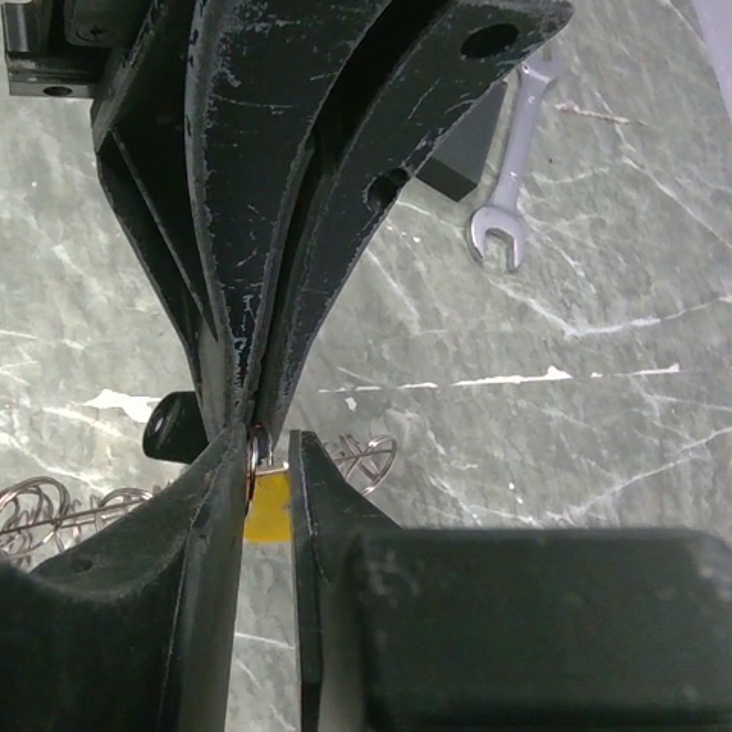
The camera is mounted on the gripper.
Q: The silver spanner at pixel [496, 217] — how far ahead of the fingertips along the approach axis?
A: 30.1 centimeters
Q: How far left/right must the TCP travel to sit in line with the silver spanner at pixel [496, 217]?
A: Right: 14.7 centimeters
